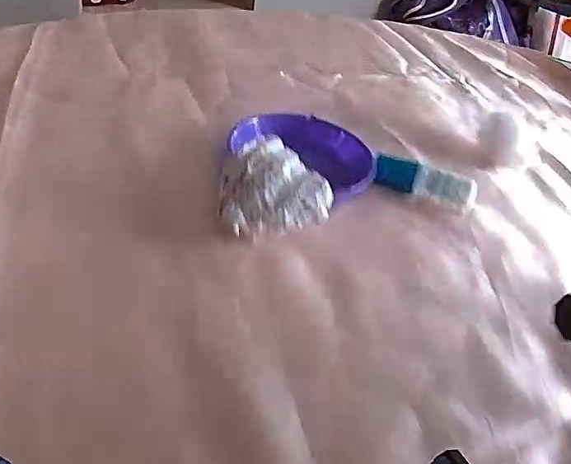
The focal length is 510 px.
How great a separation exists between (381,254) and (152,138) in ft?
0.450

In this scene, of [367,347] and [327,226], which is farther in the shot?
[327,226]

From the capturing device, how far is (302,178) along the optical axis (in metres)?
0.215

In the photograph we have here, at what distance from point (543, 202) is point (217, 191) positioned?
0.205 m

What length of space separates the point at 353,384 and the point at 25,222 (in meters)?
0.156

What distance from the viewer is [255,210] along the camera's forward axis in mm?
215

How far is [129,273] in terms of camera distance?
0.641ft

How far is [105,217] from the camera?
0.717 feet

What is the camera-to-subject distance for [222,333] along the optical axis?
0.181m

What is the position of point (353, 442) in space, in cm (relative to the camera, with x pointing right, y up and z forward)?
(2.4, -6.9, 15.7)

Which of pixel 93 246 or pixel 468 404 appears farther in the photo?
pixel 93 246

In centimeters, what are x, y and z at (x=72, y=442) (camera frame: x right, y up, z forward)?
(-6.6, -6.5, 13.8)

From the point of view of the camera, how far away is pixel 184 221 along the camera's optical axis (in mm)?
224

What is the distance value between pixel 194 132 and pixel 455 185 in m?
0.146

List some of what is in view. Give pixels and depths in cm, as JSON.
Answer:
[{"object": "crumpled foil ball", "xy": [272, 194], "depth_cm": 21.4}, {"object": "pink tablecloth", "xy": [59, 297], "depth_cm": 18.0}, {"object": "small blue-capped bottle", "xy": [426, 186], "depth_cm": 26.4}, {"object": "white wad", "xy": [501, 135], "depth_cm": 30.3}, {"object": "purple bowl", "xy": [318, 148], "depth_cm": 28.8}]

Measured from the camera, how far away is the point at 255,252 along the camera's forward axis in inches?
8.53

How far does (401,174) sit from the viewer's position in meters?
0.266
